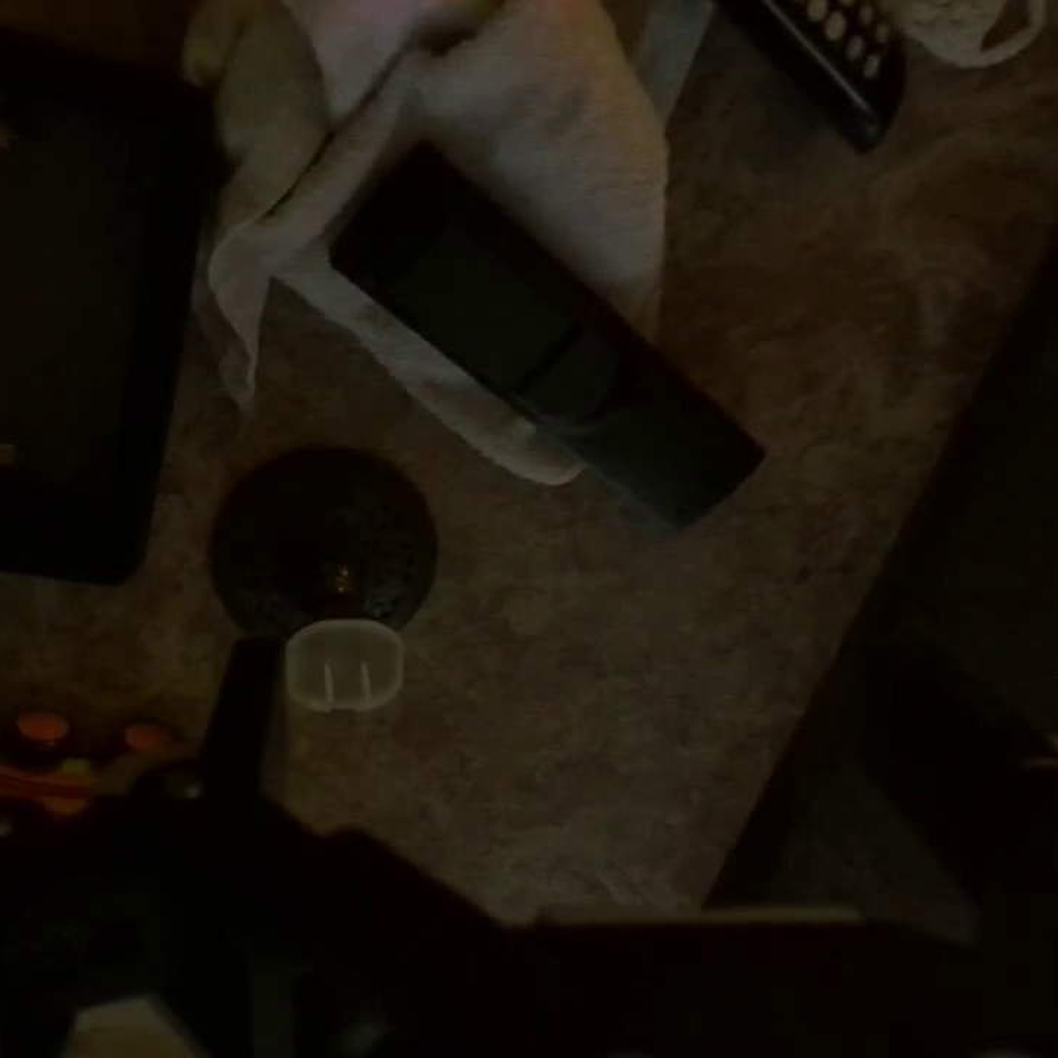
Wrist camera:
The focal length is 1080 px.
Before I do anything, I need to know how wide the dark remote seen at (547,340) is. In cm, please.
5.0 centimetres
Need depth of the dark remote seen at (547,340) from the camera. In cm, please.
37.9 centimetres
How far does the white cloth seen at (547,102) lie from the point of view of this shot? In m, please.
0.319 metres
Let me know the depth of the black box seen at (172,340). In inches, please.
14.3 inches
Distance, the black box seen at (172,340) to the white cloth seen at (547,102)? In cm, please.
14.2 centimetres
